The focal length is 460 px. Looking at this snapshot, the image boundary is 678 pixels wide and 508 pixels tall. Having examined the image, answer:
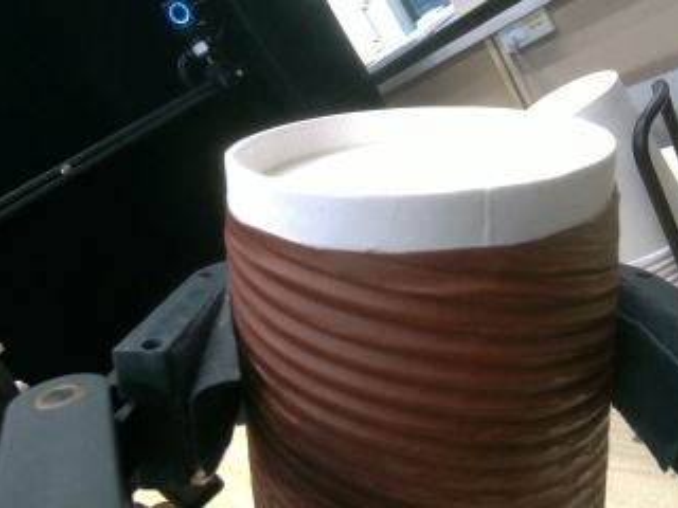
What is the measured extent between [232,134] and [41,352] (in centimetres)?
80.7

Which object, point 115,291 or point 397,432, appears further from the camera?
point 115,291

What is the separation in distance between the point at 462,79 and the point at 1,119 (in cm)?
135.6

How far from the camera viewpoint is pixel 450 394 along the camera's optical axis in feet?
0.20

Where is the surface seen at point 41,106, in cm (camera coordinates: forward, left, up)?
(124.8, 76.4, 38.1)

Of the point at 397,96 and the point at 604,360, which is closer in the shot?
the point at 604,360

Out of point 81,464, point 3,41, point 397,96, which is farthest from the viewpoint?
point 397,96

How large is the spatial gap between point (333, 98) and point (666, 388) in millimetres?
1460

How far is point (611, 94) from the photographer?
0.20 metres

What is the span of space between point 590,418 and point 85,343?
147.2 cm

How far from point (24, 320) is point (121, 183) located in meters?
0.43

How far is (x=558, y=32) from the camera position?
4.377 ft

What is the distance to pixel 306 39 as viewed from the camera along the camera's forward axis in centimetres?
139.2

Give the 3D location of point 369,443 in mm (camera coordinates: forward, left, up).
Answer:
(65, -4, -27)

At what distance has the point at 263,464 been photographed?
0.08 meters

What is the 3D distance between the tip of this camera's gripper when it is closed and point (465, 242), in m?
0.06

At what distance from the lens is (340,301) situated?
2.38 inches

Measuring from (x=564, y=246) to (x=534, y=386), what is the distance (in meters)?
0.02

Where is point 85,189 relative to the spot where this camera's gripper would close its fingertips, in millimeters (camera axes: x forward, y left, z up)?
(1191, 699, 182)

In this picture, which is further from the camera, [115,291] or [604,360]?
[115,291]

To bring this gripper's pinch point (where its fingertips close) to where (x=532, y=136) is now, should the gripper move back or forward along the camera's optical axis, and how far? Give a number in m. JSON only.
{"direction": "back", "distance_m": 0.024}

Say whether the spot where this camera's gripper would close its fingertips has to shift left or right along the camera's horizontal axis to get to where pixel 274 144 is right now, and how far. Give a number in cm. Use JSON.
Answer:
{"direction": "left", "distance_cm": 3.1}

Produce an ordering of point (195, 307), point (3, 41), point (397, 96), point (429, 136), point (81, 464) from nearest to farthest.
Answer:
point (81, 464) → point (195, 307) → point (429, 136) → point (3, 41) → point (397, 96)

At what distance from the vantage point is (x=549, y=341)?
63 mm

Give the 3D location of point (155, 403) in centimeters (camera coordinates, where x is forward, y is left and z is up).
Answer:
(6.8, 2.6, -2.1)

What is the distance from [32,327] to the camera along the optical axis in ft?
4.14

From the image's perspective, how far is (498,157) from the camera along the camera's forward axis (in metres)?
0.09
